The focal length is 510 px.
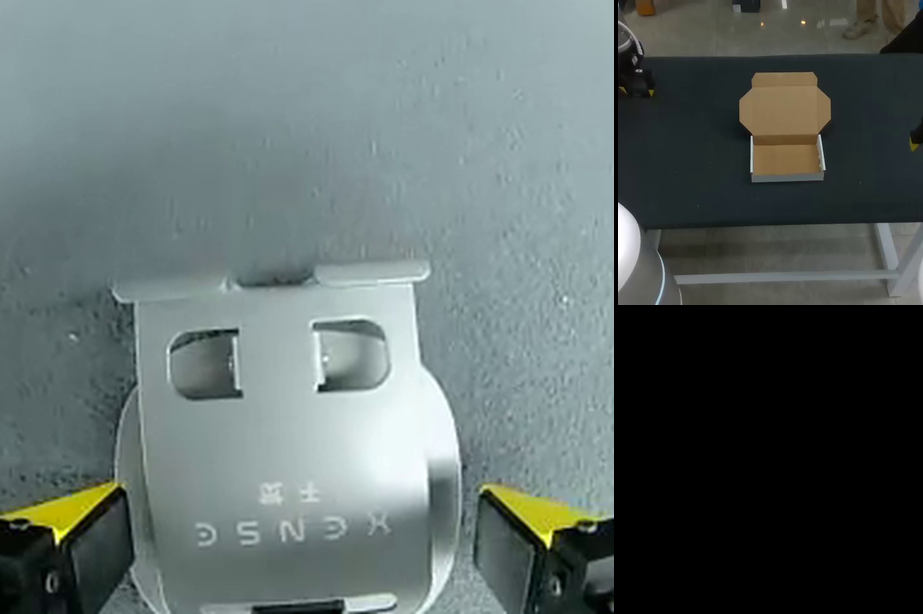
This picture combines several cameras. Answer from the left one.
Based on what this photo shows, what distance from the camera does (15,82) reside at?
12.8cm

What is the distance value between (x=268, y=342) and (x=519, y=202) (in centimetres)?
7.9

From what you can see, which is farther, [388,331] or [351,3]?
[351,3]

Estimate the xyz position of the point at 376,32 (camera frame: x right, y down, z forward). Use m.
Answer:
(0.020, -0.081, 0.132)

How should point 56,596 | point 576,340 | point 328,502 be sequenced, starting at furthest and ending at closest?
point 576,340 > point 328,502 > point 56,596

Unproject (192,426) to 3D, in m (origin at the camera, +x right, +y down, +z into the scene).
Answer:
(-0.023, 0.024, 0.098)

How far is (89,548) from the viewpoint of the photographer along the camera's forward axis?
0.08 m

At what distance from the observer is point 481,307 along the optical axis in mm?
122

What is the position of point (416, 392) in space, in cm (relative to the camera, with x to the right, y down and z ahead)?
(2.2, 1.7, 10.0)

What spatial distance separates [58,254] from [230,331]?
5.6 centimetres

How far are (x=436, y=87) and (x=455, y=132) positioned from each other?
0.01 m

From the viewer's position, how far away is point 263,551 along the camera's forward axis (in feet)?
0.31

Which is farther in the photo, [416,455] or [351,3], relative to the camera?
[351,3]

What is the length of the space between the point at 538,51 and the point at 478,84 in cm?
2.9

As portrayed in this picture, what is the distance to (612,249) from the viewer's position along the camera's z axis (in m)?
0.12

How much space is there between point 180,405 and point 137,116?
0.08 metres

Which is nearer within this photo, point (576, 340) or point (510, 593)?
point (510, 593)

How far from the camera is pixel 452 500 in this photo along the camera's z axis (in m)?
0.11

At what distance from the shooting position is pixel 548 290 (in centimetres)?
12.3

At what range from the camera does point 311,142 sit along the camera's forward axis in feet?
0.41

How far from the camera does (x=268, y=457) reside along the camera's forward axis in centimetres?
9.7

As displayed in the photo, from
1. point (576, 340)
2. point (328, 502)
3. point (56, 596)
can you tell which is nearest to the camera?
point (56, 596)

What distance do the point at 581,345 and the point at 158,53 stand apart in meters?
0.14
